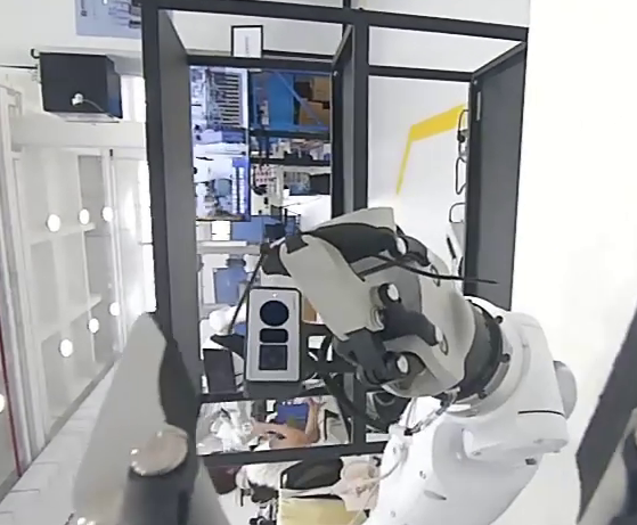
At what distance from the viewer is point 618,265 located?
0.447m

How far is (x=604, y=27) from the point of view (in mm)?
456

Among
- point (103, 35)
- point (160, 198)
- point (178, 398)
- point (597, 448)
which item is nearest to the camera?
point (597, 448)

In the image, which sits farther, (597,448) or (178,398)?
(178,398)

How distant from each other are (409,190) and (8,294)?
3010mm

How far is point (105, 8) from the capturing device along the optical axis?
10.130ft

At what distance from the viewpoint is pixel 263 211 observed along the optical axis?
15.580ft

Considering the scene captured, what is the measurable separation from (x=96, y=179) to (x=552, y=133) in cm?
558.5

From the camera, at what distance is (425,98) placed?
9.217 feet

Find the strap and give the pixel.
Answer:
(444, 279)

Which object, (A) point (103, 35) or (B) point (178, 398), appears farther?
(A) point (103, 35)

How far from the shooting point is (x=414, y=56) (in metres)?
2.935

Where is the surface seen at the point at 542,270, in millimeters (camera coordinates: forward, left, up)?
(586, -245, -15)

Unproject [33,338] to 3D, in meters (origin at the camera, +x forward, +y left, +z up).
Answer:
(4.544, 2.166, -0.610)

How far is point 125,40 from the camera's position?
3.127 m

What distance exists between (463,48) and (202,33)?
270.6 cm

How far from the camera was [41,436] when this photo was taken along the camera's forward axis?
4.653 metres

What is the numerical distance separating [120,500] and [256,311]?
25.0 centimetres
